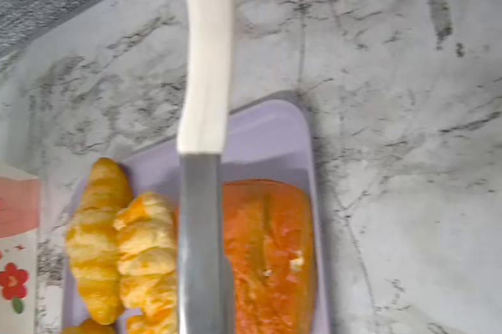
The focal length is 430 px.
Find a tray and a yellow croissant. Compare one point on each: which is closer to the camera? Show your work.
Tray: at (266, 134), depth ≈ 33.1 cm
Yellow croissant: at (108, 193), depth ≈ 38.5 cm
Compare the depths: 33.1 < 38.5
Answer: tray
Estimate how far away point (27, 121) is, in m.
0.56
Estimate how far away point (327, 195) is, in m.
0.29
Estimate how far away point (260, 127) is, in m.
0.34
